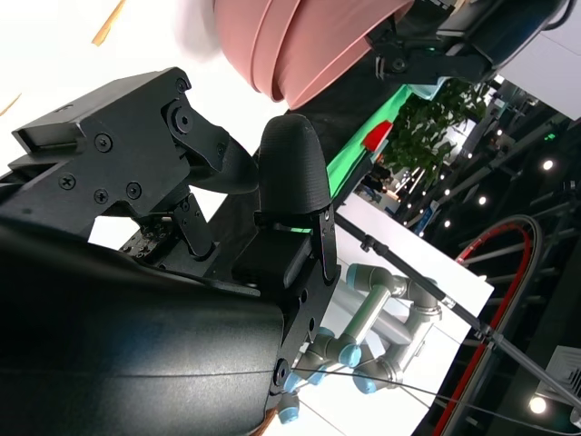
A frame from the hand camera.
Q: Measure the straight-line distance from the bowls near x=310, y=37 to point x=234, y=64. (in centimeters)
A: Approximately 7 cm
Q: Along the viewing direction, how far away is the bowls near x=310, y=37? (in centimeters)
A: Approximately 26 cm
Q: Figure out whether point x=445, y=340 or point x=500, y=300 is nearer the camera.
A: Point x=445, y=340
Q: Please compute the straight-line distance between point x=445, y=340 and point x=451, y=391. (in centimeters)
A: Approximately 184 cm
